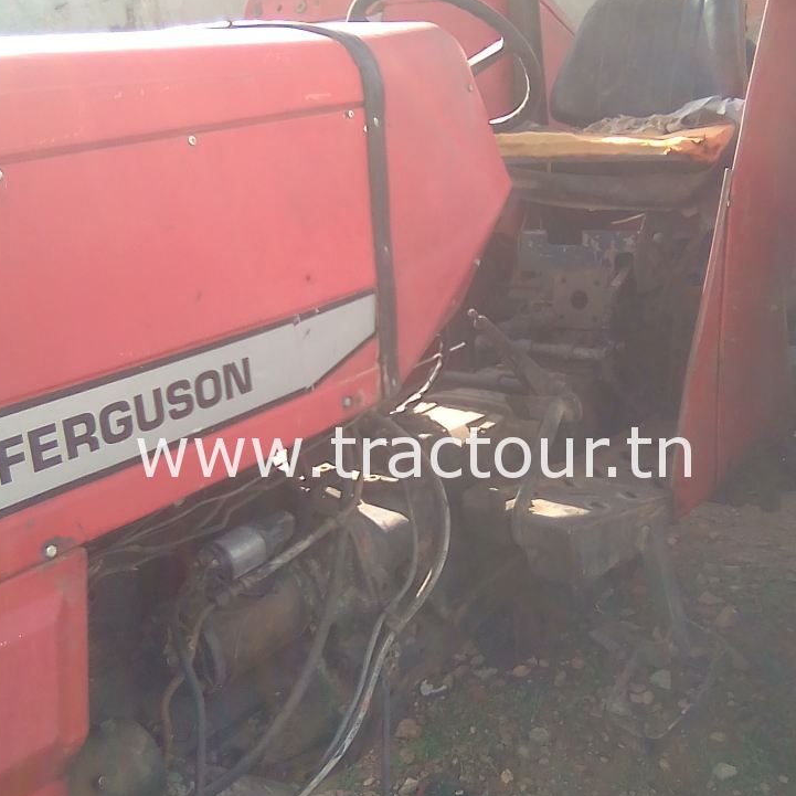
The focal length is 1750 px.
Which is at a greater distance from the camera, the red metal panel located at [434, 181] or the surface at [629, 795]? Reply in plain English.
Answer: That would be the surface at [629, 795].
Who's closer to the camera, the surface at [235, 147] or the surface at [670, 221]? Reply in plain English.
Answer: The surface at [235, 147] sits closer.
What's the depth to the surface at [194, 639]? Reply in plain English.
Answer: It's 2.22 m away.
How long would a straight line from the surface at [235, 147] to the red metal panel located at [434, 181] be? Reply in plain English.
Answer: Around 0.36 m, point to point.
dist the surface at [194, 639] to the surface at [629, 795]? Reply in plain English.
Answer: Looks like 1.06 m.
